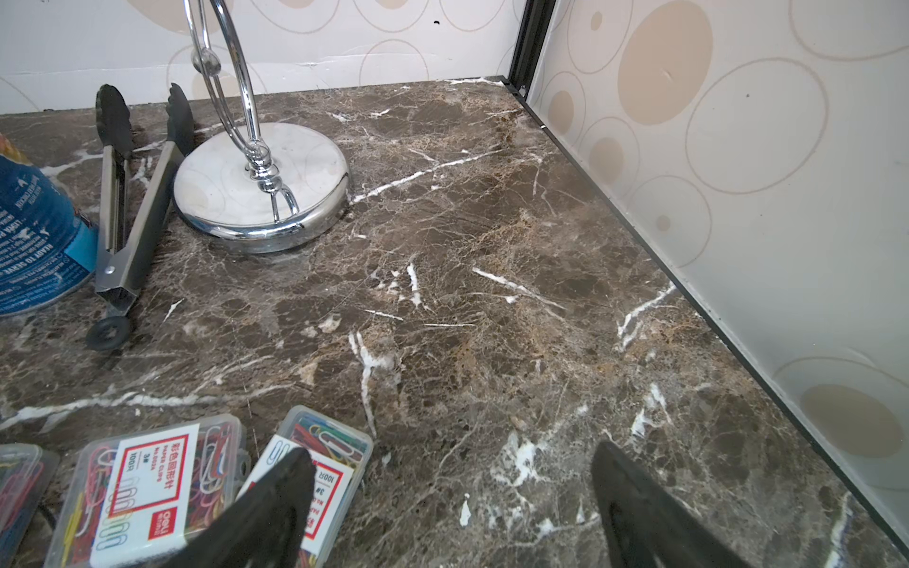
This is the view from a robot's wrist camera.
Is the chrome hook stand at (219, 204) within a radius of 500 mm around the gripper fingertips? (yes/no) Yes
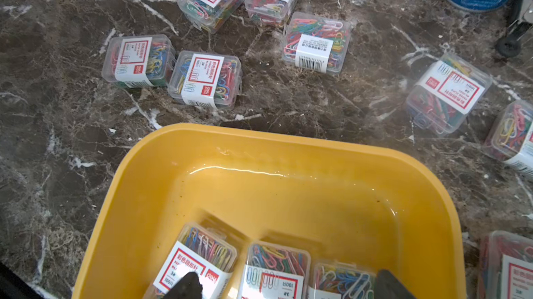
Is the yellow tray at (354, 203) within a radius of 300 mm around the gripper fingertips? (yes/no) Yes
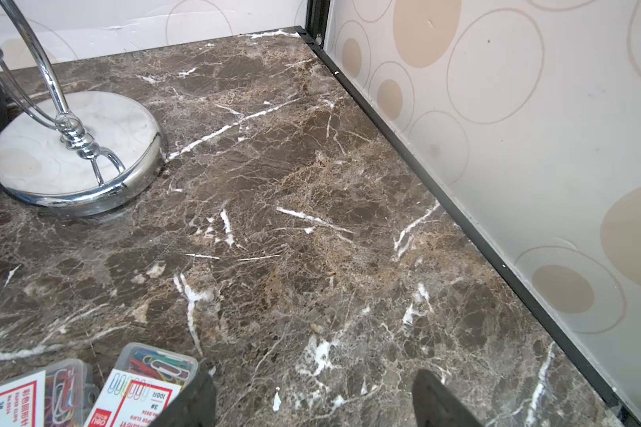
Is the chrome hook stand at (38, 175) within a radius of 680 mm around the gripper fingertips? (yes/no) Yes
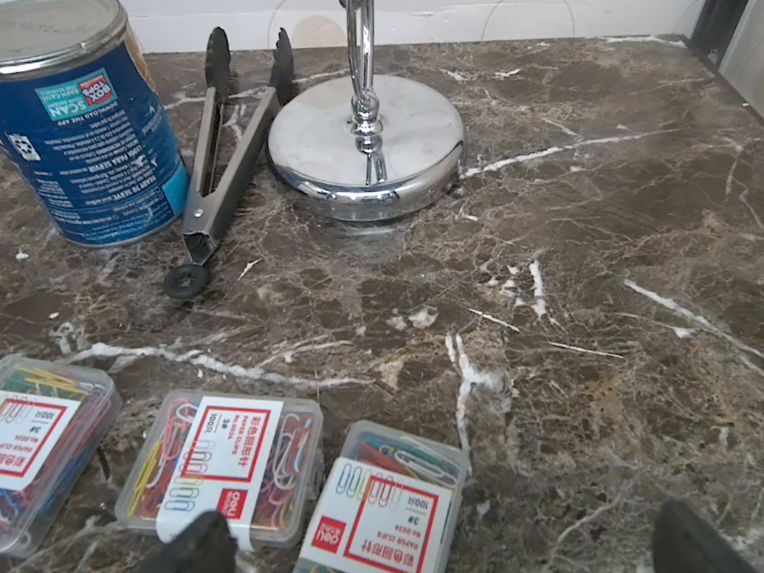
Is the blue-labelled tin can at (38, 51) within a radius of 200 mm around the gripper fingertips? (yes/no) No
